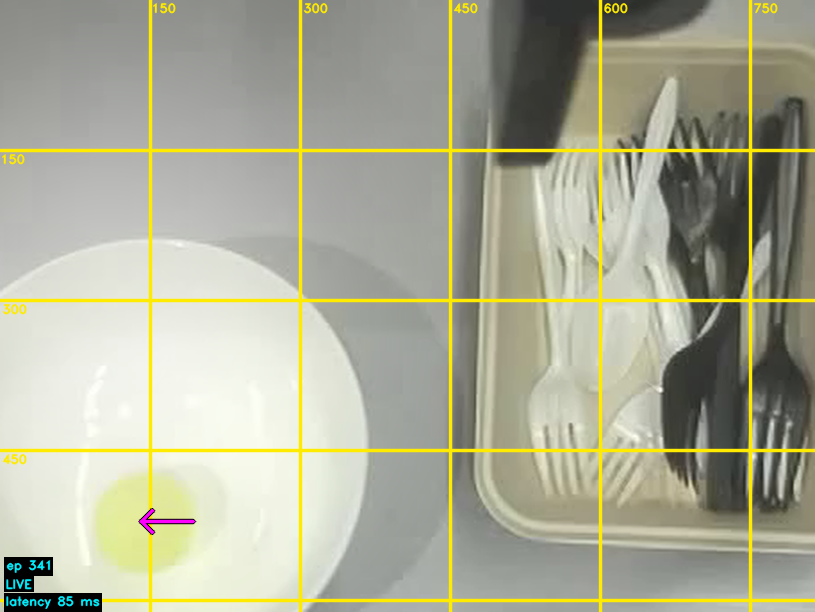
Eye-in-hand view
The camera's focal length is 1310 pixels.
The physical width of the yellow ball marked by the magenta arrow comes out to 4 cm.
